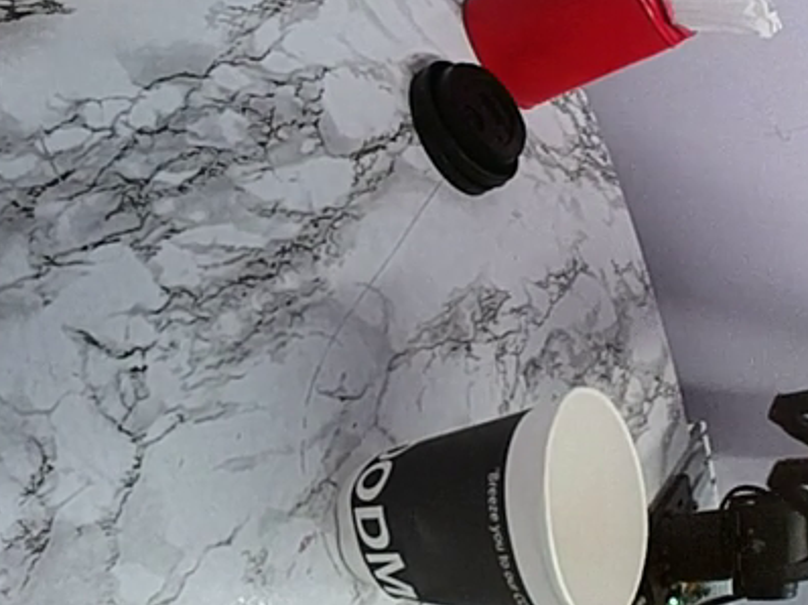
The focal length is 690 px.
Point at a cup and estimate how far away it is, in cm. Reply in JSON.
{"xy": [512, 516], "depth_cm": 20.8}
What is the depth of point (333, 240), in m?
0.326
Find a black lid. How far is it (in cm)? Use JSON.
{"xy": [467, 120], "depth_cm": 39.1}
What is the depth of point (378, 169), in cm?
36.3
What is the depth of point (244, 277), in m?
0.283
